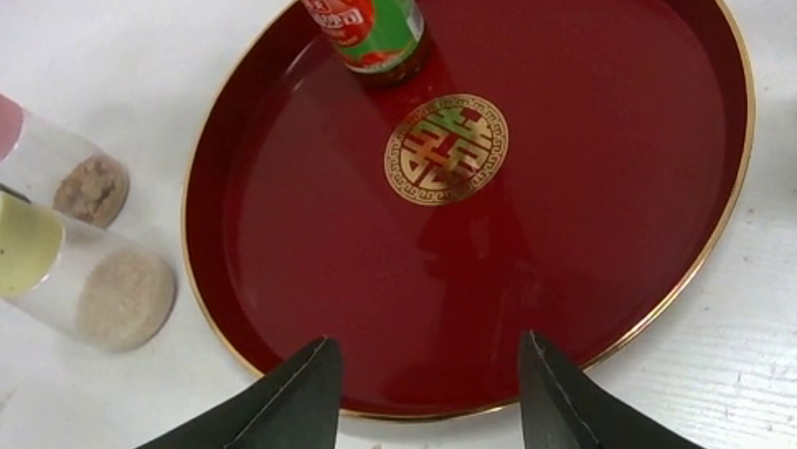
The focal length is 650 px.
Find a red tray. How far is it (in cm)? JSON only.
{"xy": [584, 78], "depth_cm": 33.9}
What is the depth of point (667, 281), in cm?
27.5
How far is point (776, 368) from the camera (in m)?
0.26
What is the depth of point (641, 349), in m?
0.28
